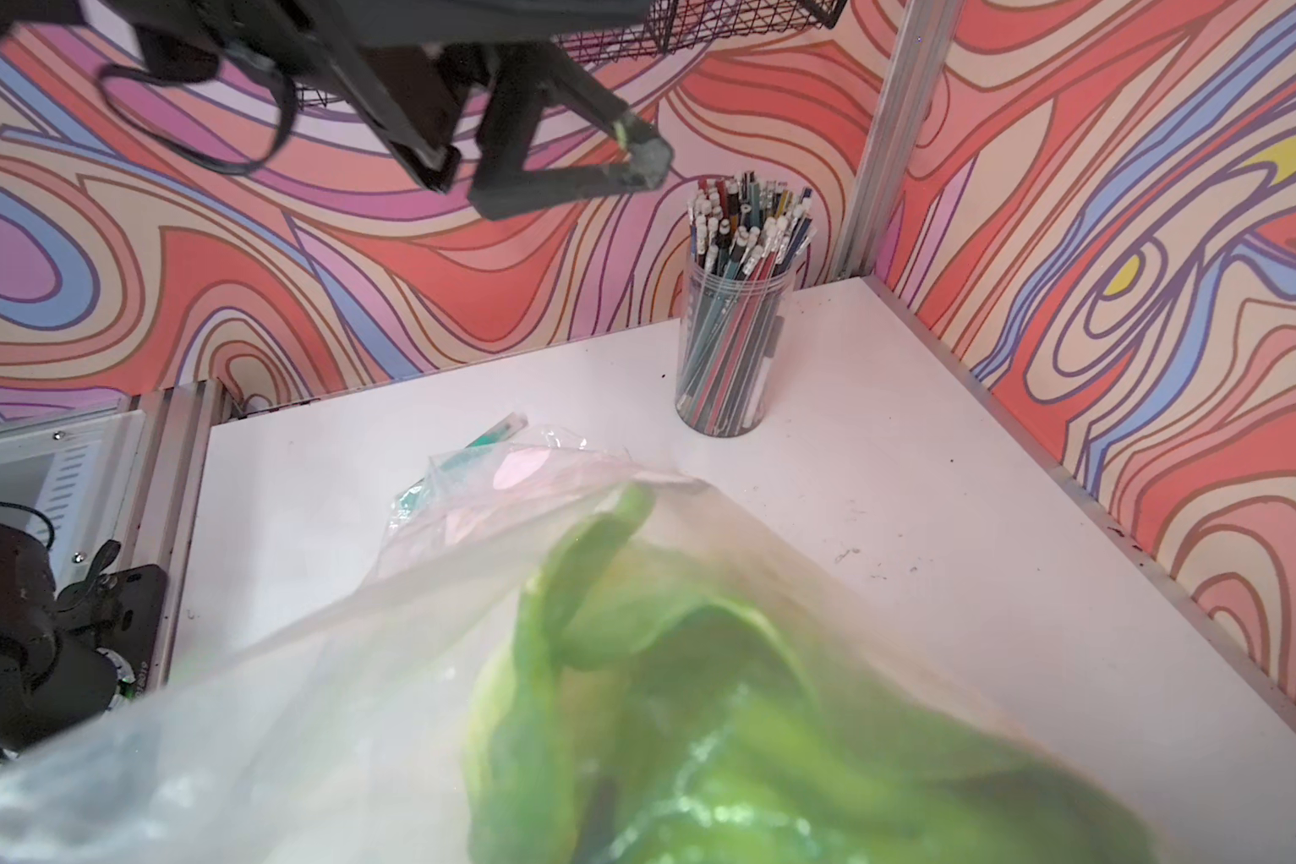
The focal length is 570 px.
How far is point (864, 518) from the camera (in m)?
0.467
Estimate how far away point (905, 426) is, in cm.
52.7
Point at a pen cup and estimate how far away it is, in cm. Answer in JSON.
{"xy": [732, 310], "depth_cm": 42.8}
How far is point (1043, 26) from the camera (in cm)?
45.8
